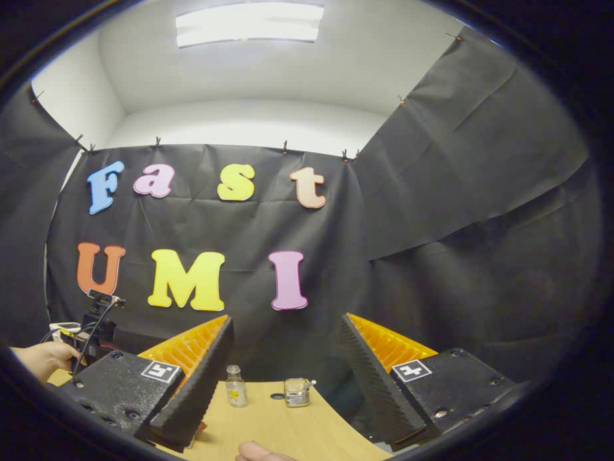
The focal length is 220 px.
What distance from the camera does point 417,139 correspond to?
810 millimetres

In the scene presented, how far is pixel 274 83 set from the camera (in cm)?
192.3

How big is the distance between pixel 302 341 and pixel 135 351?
2.634 feet

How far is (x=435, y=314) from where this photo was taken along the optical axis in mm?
630

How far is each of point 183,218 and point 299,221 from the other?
60.1 centimetres

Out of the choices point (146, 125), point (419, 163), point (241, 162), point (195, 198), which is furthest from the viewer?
point (146, 125)

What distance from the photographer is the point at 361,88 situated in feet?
6.882

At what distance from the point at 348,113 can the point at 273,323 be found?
2.811m

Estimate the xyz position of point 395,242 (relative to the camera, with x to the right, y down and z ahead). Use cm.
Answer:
(41.1, 5.9, 93.0)

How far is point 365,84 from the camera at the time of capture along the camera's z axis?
2.022 meters

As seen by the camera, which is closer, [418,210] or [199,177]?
[418,210]

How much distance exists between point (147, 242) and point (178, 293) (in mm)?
323

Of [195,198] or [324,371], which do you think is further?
[195,198]

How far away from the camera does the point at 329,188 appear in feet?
4.191

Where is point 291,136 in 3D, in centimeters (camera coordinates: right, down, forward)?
(-12.4, -102.2, 186.4)

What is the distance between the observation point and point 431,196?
741mm

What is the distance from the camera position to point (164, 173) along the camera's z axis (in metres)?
0.965

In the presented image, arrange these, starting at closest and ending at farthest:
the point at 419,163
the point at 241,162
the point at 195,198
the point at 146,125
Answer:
the point at 419,163
the point at 195,198
the point at 241,162
the point at 146,125

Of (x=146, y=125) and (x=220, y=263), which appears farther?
(x=146, y=125)

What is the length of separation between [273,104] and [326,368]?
9.139 ft

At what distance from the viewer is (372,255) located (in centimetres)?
107.6

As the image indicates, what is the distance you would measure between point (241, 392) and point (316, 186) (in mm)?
1208

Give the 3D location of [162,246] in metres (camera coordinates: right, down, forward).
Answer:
(-0.675, 0.086, 0.839)
